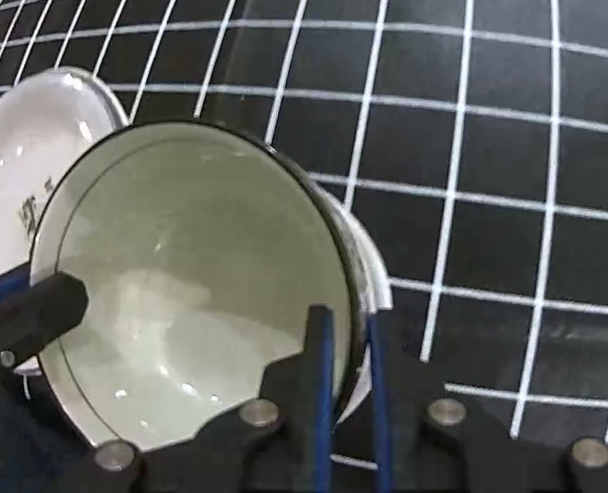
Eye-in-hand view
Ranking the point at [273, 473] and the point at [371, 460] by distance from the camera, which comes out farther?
The point at [371, 460]

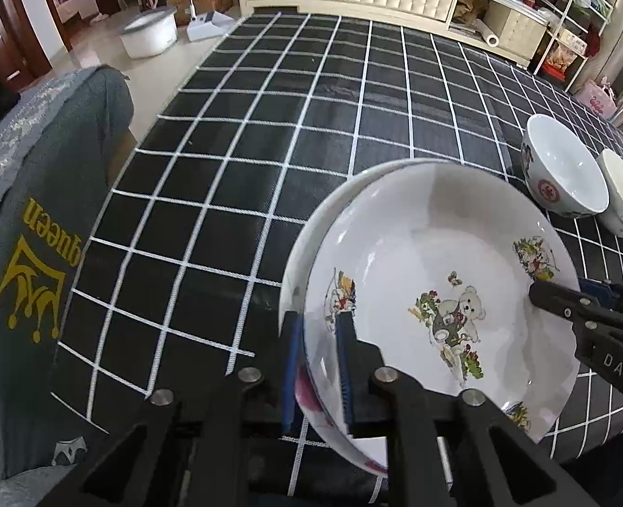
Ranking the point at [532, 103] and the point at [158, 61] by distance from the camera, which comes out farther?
The point at [158, 61]

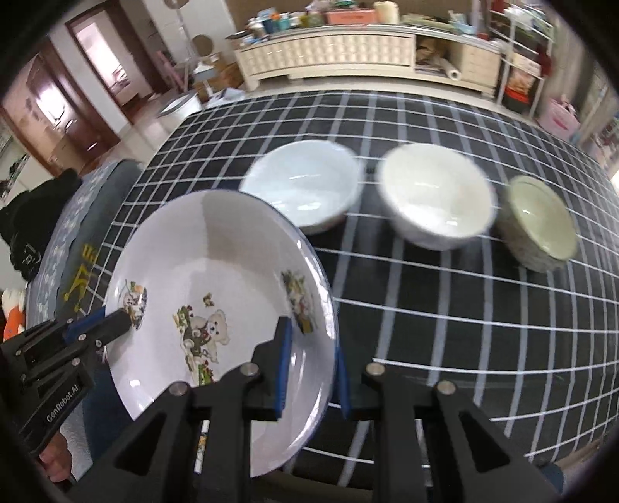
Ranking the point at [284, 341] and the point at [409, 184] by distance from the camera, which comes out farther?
The point at [409, 184]

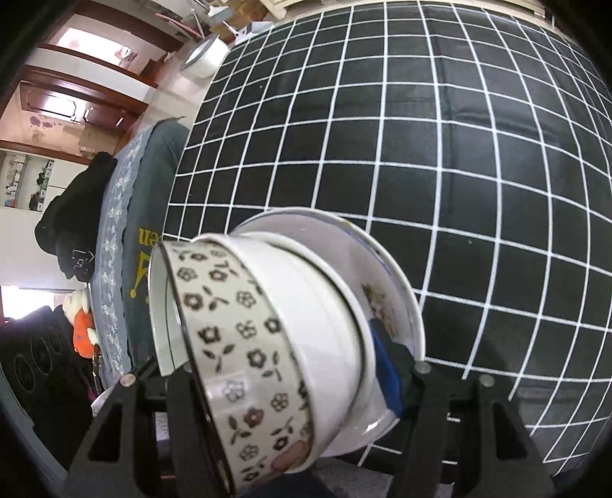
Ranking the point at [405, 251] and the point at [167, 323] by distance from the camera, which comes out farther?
The point at [405, 251]

